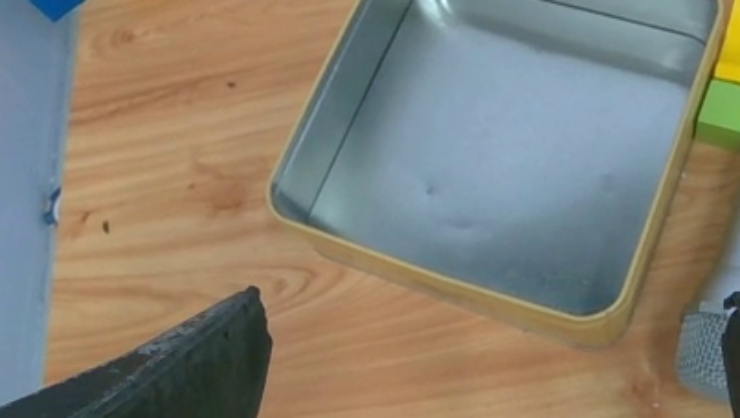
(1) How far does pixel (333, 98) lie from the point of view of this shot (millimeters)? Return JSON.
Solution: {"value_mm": 432}
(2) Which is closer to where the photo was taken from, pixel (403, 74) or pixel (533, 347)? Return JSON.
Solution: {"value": "pixel (533, 347)"}
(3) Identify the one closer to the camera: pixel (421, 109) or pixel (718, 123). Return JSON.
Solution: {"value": "pixel (718, 123)"}
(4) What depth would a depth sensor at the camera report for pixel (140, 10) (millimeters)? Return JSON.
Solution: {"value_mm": 545}
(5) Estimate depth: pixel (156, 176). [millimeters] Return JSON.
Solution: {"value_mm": 493}
